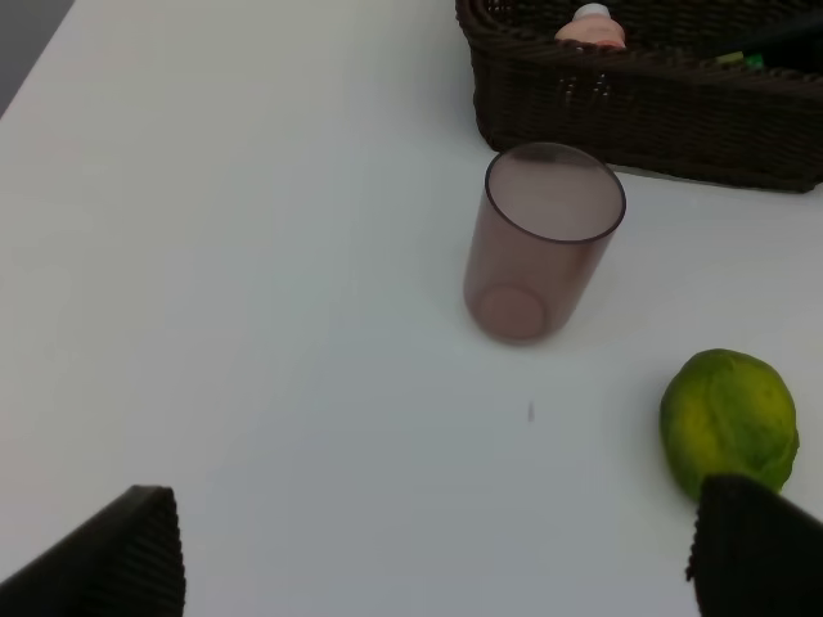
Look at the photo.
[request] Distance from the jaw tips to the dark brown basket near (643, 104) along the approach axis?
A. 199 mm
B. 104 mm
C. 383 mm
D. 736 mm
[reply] C
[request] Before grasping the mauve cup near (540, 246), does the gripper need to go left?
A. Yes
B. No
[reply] B
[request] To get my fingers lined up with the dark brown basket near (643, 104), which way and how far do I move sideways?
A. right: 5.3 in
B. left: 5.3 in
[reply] A
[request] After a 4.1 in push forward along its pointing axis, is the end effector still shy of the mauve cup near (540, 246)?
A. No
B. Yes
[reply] B
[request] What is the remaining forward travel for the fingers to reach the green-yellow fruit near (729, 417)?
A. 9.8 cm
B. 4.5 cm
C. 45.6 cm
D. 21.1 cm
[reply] D
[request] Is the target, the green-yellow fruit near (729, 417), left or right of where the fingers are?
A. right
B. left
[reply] A
